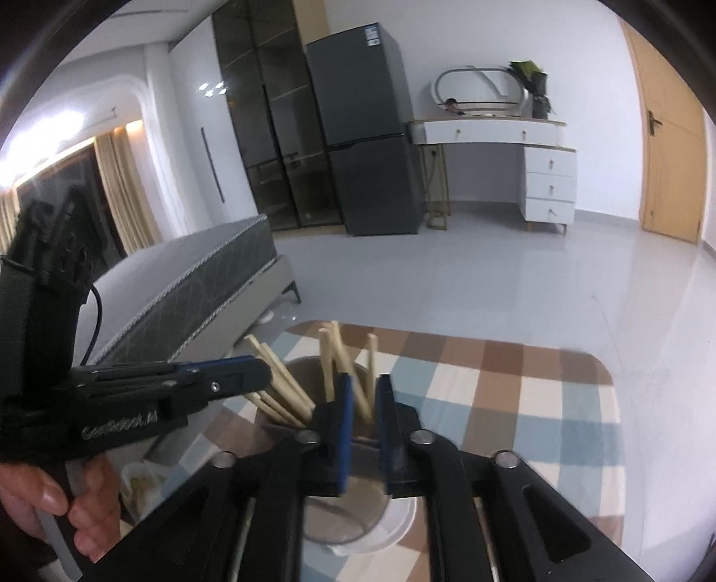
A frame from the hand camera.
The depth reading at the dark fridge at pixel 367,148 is 56 inches.
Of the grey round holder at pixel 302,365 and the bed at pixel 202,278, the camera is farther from the bed.
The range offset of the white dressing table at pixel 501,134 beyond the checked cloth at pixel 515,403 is 33 inches.
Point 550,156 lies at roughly 44 inches from the camera.
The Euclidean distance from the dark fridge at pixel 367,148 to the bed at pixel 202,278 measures 47 inches.
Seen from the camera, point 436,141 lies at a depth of 51 inches.
